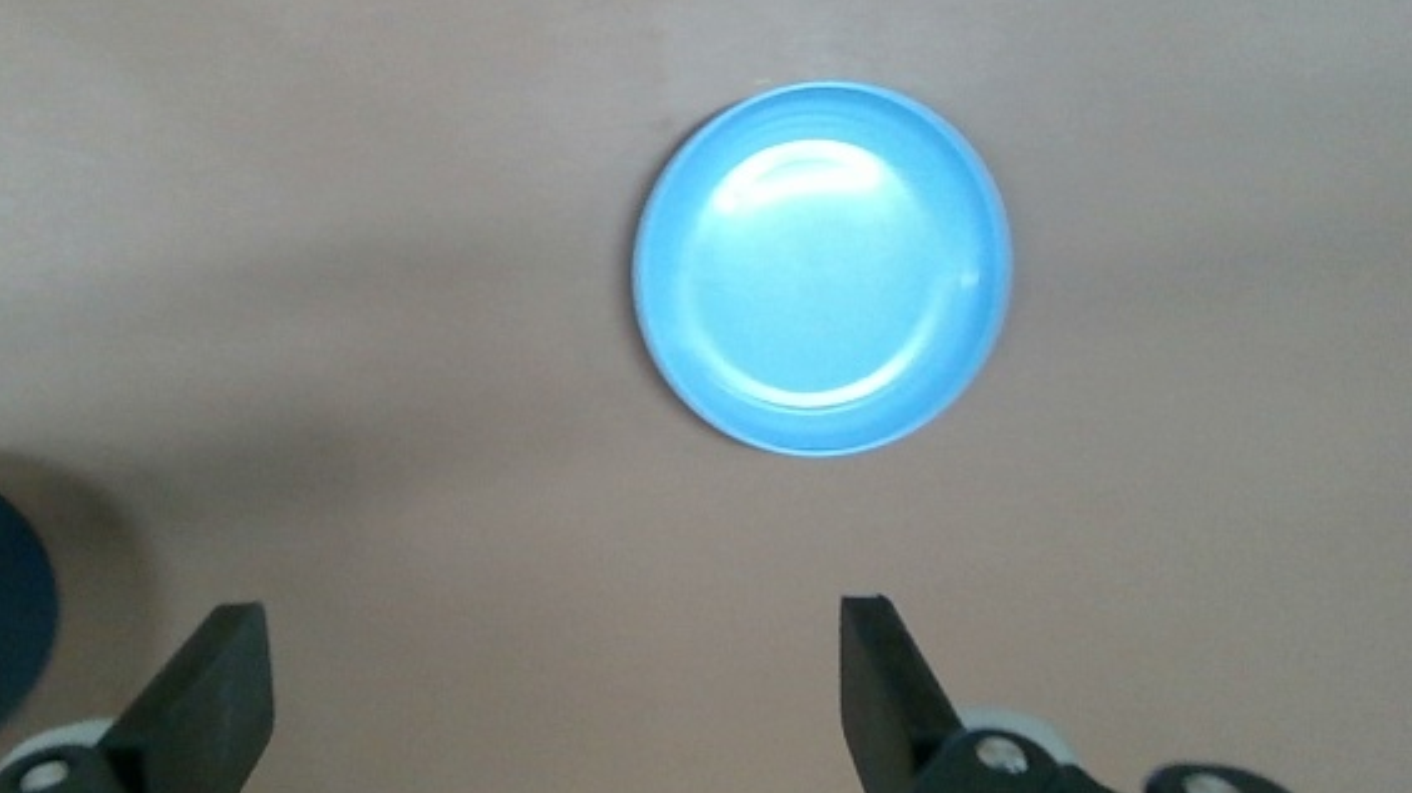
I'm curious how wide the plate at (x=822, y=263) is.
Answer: 20 centimeters
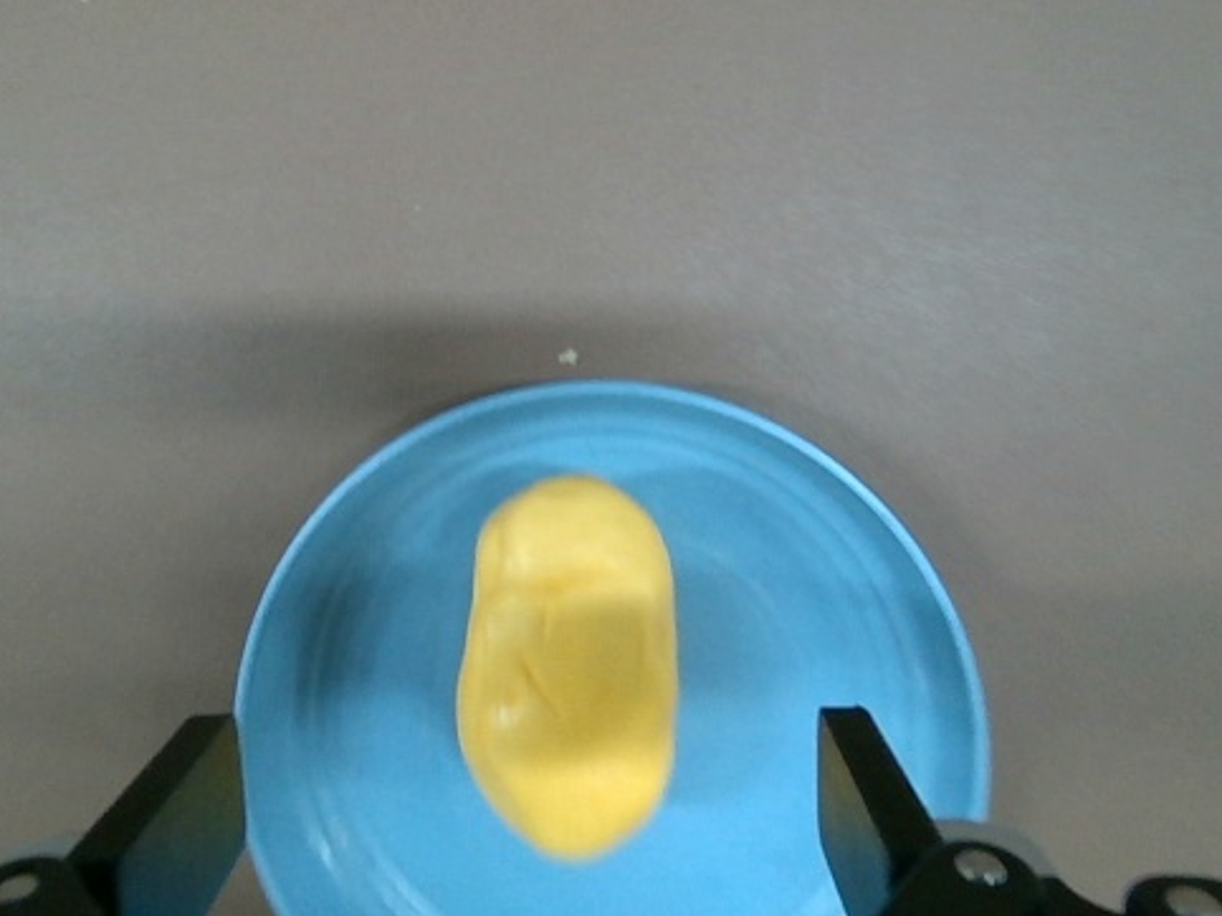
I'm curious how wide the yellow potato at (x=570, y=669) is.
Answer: 5 centimeters
